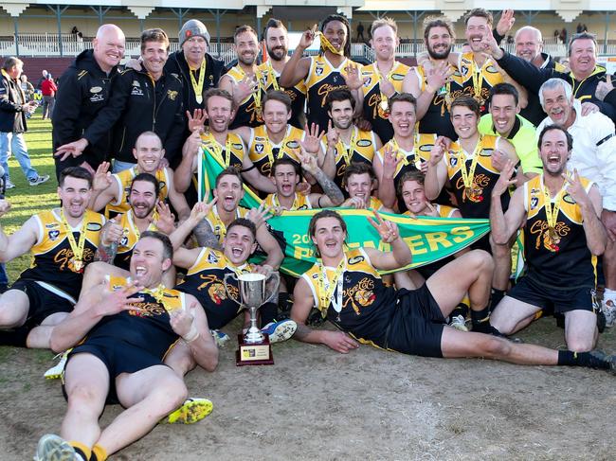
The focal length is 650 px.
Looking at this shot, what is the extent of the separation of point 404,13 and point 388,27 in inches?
1668

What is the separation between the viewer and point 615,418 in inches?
160

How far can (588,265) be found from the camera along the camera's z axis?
5.43m

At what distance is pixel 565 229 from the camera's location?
5.36 meters

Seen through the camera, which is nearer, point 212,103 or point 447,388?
point 447,388

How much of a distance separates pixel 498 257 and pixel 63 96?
4603 millimetres

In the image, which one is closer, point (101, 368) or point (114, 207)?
point (101, 368)

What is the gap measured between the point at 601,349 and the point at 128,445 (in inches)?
146

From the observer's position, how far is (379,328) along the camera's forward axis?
5.06m

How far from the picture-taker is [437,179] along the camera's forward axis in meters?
6.00

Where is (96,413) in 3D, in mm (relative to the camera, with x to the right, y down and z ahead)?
(-1182, 1020, 3619)

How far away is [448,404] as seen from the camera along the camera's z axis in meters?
4.27

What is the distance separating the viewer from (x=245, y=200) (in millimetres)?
6590

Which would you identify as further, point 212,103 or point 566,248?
point 212,103

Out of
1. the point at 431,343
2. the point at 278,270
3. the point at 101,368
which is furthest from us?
the point at 278,270

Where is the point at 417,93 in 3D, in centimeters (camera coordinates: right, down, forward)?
(118, -148, 697)

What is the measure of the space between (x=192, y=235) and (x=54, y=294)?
1.34 m

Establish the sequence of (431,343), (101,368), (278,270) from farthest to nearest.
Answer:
(278,270) → (431,343) → (101,368)

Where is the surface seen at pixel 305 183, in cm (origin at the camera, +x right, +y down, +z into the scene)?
(-2, -48, 654)

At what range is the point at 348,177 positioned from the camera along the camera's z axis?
6211 millimetres

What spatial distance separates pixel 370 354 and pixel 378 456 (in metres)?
1.48

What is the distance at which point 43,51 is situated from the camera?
1549 inches

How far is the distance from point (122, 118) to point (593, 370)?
5.09 meters
